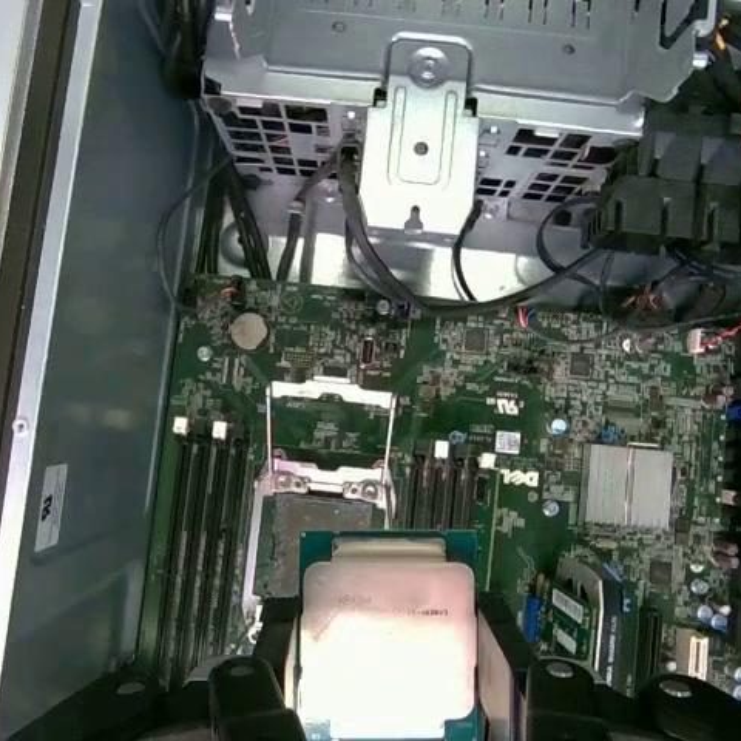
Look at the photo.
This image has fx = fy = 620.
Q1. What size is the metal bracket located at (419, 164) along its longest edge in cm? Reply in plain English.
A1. I'd say 8.3 centimeters.

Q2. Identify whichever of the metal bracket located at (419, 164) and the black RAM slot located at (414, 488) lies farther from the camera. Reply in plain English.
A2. The more distant is the black RAM slot.

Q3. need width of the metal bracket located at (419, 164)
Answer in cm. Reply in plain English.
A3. Maybe 4.8 centimeters.

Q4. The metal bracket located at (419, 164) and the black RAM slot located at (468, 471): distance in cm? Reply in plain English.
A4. About 15.6 centimeters.

